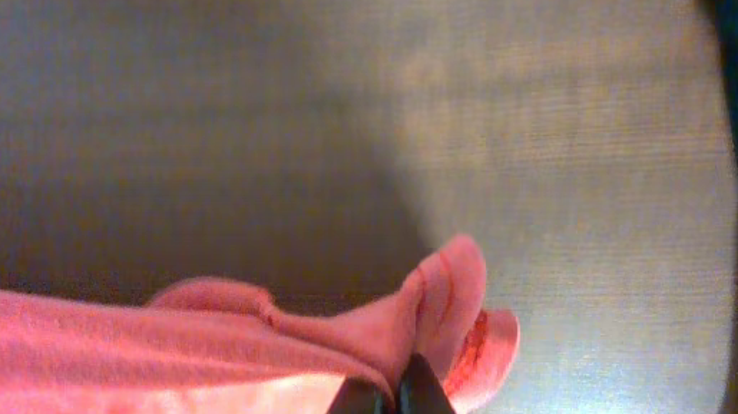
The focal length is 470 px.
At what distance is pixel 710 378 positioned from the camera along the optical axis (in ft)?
0.768

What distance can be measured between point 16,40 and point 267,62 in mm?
175

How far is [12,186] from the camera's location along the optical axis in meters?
0.309

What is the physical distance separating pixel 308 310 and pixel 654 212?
200mm

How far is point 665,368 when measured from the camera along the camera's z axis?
0.780 ft

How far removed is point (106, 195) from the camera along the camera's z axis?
297 millimetres

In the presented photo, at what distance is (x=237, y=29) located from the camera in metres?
0.291

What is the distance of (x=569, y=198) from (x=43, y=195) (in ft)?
1.060

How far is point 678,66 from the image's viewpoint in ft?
0.809

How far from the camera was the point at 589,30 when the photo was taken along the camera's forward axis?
0.256 meters

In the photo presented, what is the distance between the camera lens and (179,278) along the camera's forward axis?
0.286m

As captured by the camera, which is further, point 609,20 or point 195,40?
point 195,40

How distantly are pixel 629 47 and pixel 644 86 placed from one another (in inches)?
0.92

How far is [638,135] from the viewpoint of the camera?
0.248 m

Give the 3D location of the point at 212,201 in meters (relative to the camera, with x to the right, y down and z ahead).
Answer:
(-0.094, -0.003, 0.286)

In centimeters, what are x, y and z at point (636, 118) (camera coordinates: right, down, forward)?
(14.8, -4.9, 24.9)

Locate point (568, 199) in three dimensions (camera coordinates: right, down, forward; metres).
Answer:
(0.110, -0.004, 0.252)

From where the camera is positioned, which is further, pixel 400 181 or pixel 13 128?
pixel 13 128

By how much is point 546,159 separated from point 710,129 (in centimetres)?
8.8

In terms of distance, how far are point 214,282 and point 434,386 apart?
23.0 cm

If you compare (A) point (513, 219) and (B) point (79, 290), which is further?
(B) point (79, 290)
